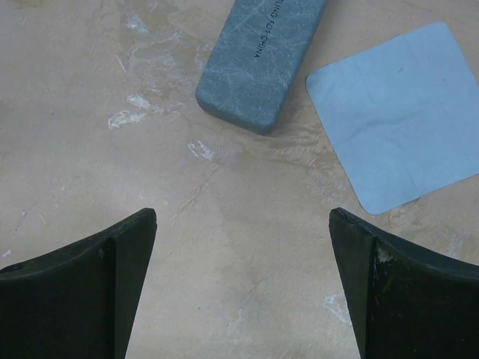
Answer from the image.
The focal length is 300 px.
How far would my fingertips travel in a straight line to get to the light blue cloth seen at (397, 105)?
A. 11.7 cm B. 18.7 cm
B
